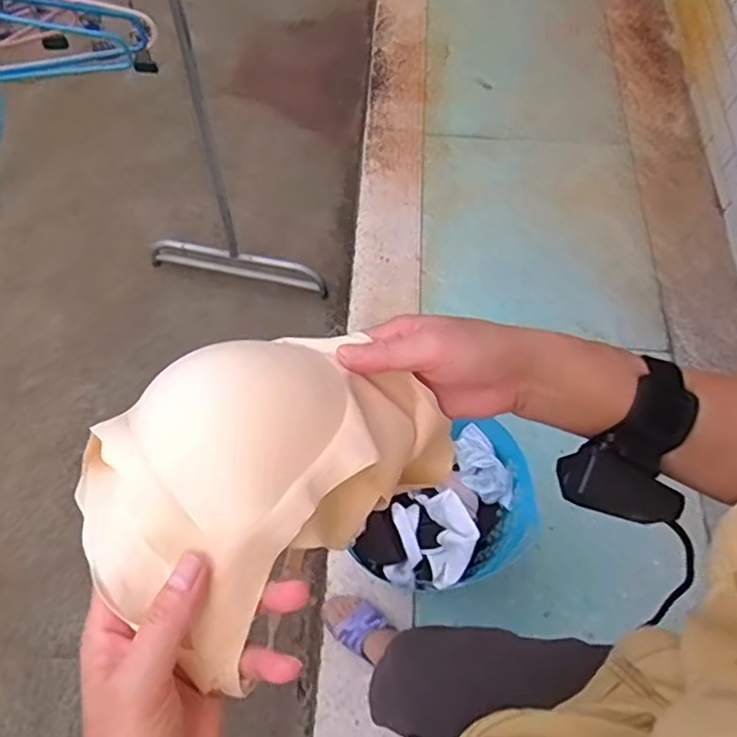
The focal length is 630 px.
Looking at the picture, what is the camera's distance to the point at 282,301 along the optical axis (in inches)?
71.10

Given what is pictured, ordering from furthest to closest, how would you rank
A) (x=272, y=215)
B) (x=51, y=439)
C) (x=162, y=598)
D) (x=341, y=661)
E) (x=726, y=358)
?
1. (x=272, y=215)
2. (x=726, y=358)
3. (x=51, y=439)
4. (x=341, y=661)
5. (x=162, y=598)

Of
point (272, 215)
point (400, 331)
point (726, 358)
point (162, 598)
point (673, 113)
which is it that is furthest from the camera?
point (673, 113)

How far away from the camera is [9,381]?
159.6 cm

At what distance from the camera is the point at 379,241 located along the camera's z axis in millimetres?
1840

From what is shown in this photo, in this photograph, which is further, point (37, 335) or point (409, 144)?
point (409, 144)

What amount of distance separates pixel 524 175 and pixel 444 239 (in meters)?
0.354

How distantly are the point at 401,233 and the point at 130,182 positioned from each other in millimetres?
867

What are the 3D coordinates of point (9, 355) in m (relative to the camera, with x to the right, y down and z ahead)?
(-0.973, -0.036, 1.608)

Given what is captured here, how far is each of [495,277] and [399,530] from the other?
0.874 metres

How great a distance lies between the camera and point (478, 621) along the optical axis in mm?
1391

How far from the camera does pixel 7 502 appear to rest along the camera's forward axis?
1.530 meters

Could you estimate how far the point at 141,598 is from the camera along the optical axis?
29.3cm

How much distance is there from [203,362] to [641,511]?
285 millimetres

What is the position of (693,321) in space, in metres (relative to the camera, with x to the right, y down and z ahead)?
(0.872, -0.132, 1.832)

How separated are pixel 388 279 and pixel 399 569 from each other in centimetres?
84.8

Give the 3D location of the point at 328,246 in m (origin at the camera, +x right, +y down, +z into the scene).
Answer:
(-0.129, -0.381, 1.947)

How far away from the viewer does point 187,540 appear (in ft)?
0.973

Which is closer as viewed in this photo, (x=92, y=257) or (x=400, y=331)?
(x=400, y=331)

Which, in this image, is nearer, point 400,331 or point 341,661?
point 400,331

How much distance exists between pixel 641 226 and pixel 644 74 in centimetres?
79.7

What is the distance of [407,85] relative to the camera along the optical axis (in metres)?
2.207

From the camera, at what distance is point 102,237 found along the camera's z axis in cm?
192.4
